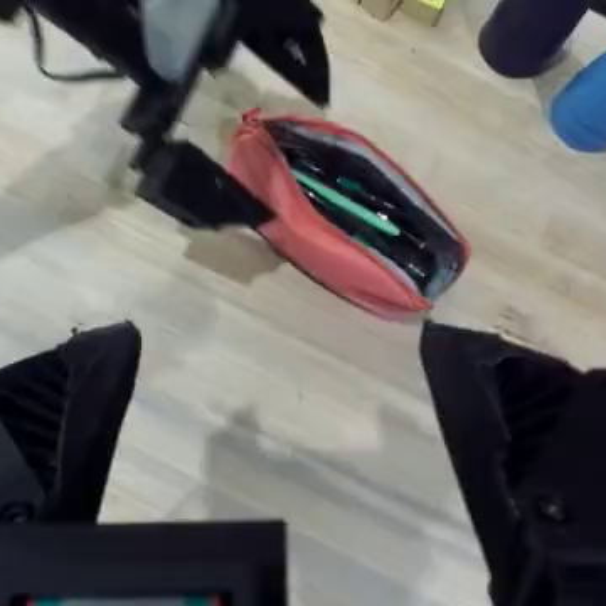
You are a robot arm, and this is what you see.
- What size is the bag along its longest edge (millimeters)?
= 219
